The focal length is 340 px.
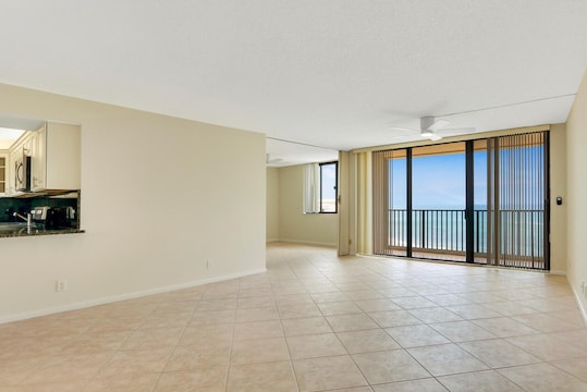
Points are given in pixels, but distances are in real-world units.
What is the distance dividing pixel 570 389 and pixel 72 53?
431cm

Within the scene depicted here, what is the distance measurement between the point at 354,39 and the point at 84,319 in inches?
146

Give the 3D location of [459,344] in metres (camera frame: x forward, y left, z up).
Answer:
(2.79, -1.37, -1.23)

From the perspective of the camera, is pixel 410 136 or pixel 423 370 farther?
pixel 410 136

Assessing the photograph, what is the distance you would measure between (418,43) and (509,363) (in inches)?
97.2

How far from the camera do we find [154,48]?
2.74m

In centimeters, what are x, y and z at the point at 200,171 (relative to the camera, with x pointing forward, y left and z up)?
(508, 135, 36)

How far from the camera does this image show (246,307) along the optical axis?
3.92m

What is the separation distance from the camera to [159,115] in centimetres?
464

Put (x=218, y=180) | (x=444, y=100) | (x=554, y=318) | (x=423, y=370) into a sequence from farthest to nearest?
(x=218, y=180), (x=444, y=100), (x=554, y=318), (x=423, y=370)

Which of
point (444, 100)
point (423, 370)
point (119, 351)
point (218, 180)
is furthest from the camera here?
point (218, 180)

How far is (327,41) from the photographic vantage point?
102 inches

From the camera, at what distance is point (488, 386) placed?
215cm

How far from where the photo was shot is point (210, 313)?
148 inches

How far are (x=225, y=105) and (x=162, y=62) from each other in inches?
50.3

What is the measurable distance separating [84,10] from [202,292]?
3.42 meters

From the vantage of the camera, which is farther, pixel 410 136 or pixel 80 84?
pixel 410 136

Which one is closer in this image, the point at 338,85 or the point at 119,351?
the point at 119,351

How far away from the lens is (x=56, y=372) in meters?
2.47

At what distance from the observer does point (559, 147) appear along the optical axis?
5.26 meters

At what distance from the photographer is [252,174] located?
5755mm

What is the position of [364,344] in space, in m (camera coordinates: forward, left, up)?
(2.83, -0.59, -1.24)

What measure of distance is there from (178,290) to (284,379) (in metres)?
2.85
